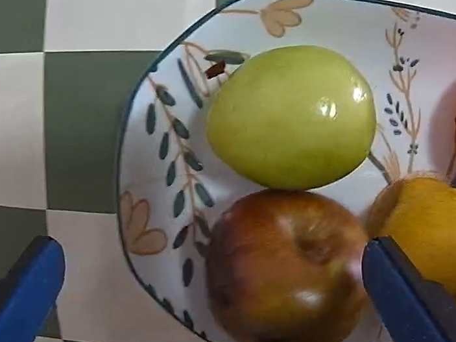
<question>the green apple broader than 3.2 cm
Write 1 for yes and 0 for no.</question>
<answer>1</answer>
